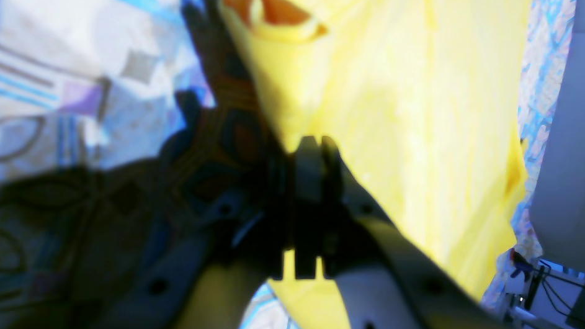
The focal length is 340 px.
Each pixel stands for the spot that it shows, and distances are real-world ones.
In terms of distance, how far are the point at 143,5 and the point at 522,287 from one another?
3.760ft

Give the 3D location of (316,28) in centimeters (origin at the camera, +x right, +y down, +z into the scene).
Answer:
(0.8, -4.8, 12.1)

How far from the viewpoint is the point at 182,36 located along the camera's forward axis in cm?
9.3

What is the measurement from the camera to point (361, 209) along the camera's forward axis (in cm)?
8.7

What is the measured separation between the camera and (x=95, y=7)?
77 mm

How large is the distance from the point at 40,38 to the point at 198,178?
0.050m

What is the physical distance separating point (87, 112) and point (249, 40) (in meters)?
0.048

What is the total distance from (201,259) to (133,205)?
0.032m

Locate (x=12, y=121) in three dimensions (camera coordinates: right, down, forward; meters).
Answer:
(-0.056, -0.008, 0.070)

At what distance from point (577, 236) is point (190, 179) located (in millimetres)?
1000

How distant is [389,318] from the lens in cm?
6.7

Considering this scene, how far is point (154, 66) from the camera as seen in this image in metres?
0.089

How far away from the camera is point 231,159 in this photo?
112mm

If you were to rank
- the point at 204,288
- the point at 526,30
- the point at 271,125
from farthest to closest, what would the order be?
the point at 526,30 → the point at 271,125 → the point at 204,288

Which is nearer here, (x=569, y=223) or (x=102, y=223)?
(x=102, y=223)

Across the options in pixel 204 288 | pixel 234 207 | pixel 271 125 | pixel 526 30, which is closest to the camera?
pixel 204 288

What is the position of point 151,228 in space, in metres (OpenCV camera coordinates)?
(-0.040, 0.018, 0.096)

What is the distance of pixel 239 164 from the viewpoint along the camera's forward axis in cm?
11.4

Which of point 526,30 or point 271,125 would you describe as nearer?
point 271,125

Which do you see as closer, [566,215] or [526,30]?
[526,30]

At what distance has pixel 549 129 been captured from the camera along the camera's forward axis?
0.671m

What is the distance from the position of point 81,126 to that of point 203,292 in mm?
47

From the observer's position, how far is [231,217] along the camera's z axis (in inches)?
3.39
